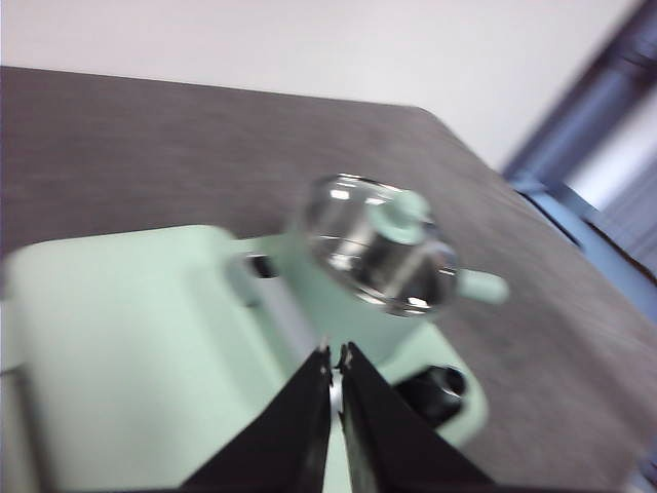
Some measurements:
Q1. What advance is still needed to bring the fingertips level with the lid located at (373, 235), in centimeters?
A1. Around 26.5 centimeters to go.

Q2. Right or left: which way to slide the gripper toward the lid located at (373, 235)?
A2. Right, judging by the image.

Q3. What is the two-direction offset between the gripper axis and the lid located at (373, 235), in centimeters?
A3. It's 3.0 centimeters right and 5.7 centimeters down.

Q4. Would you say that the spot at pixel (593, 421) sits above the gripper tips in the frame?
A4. No.

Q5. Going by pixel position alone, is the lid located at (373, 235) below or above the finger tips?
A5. The lid located at (373, 235) appears above the finger tips in the photo.

